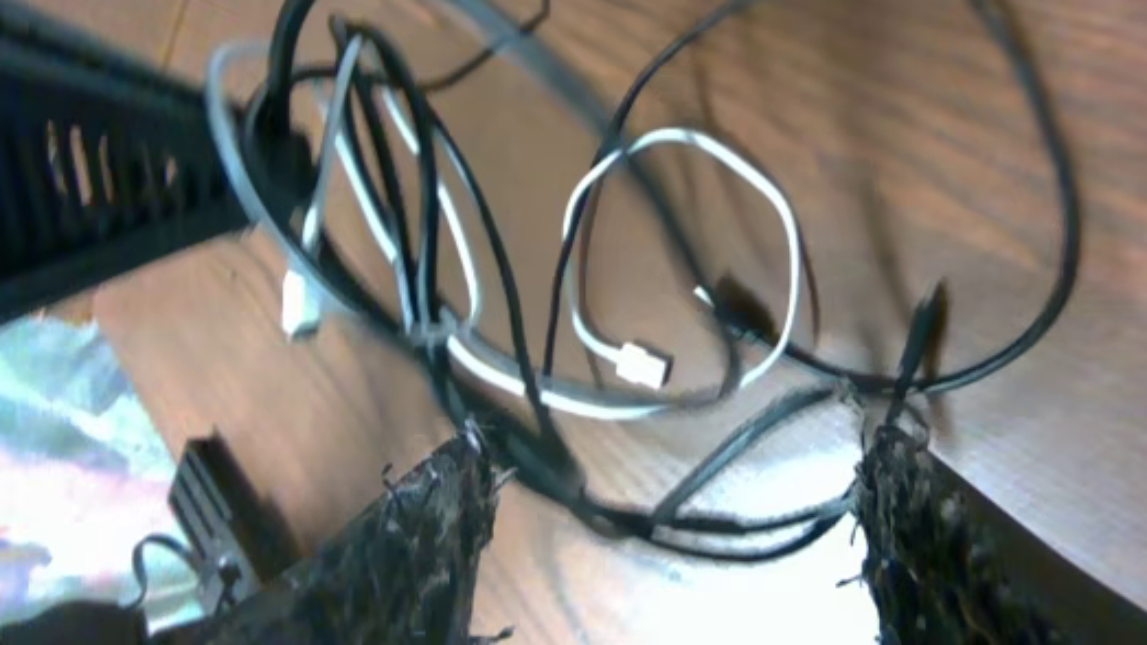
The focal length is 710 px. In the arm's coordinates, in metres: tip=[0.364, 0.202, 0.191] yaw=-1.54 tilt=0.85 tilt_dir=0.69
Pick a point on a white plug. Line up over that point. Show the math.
White plug: at (643, 367)
Spot straight below the gripper: (974, 439)
Offset right in the picture: about -0.146 m
Offset up in the picture: about 0.029 m
Picture right, in the arm's axes = (cos(yaw), sin(yaw)) = (cos(-1.54), sin(-1.54)) = (0.031, -1.000)
Picture up, in the arm's axes = (-sin(yaw), cos(yaw)) = (1.000, 0.031)
Move = offset right * picture right + offset up * picture up = -0.146 * (0.031, -1.000) + 0.029 * (1.000, 0.031) = (0.024, 0.147) m
Goal = tip + move = (0.364, 0.202) + (0.024, 0.147) = (0.388, 0.349) m
Length of the move = sqrt(0.024^2 + 0.147^2) = 0.149 m
Lined up before moving (within 0.02 m)? 0.149 >= 0.02, so no
